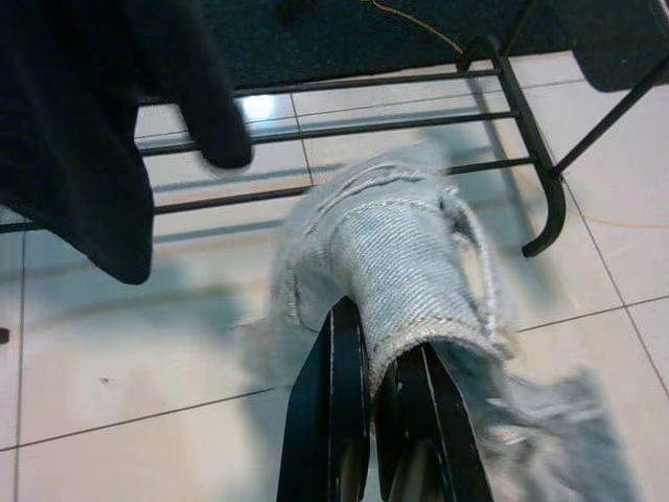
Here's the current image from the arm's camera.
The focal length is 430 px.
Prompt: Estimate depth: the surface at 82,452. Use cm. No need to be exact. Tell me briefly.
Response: The camera is separated from the surface at 82,452 by 66 cm.

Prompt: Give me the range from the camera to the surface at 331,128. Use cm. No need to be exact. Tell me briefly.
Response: Relative to the camera, the surface at 331,128 sits at a depth of 84 cm.

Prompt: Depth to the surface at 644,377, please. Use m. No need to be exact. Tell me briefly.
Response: The camera sees the surface at 644,377 at a depth of 0.78 m.

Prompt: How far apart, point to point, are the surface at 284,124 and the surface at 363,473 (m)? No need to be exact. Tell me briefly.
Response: The straight-line distance between the surface at 284,124 and the surface at 363,473 is 0.90 m.

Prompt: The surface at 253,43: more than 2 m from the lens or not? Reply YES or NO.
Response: NO

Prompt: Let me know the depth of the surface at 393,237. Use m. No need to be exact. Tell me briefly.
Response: In camera coordinates, the surface at 393,237 has a depth of 0.10 m.

